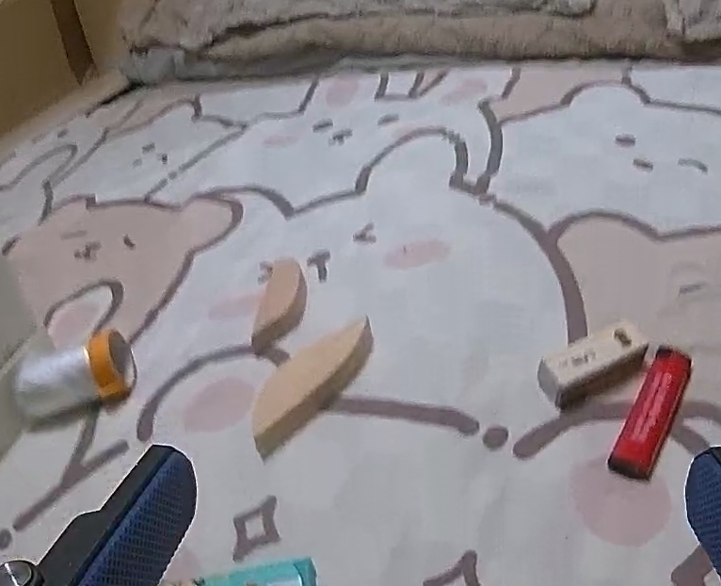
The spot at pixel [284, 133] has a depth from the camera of 0.662 meters.
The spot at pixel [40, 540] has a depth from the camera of 0.270 meters.
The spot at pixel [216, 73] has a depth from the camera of 0.906 meters.
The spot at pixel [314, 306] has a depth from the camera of 0.386 meters.
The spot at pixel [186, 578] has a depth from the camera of 0.238 meters.
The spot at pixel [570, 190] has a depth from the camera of 0.418 meters.
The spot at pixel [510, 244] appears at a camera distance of 0.382 meters.
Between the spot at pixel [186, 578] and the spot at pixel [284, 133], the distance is 0.529 meters.
